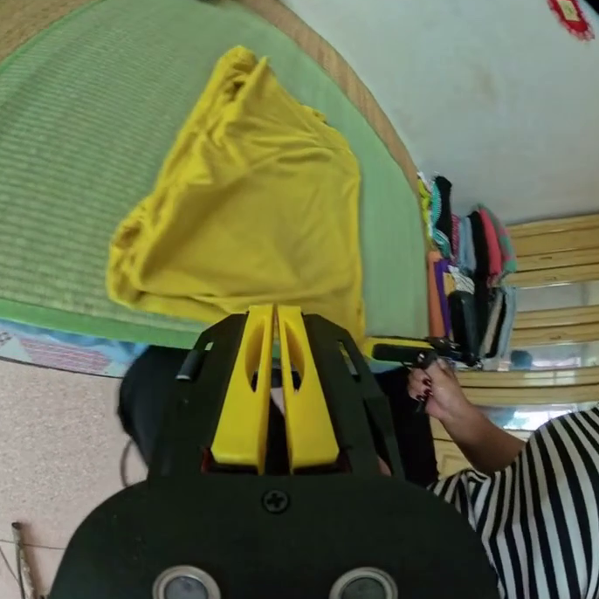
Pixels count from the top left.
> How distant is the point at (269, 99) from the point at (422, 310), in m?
0.746 metres
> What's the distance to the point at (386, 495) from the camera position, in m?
0.046 metres
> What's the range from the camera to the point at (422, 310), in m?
0.787 metres
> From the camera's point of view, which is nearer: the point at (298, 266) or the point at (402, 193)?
The point at (298, 266)
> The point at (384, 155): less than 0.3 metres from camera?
Nope
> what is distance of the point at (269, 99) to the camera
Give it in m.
0.294 metres
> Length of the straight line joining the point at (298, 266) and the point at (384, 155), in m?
0.663 metres
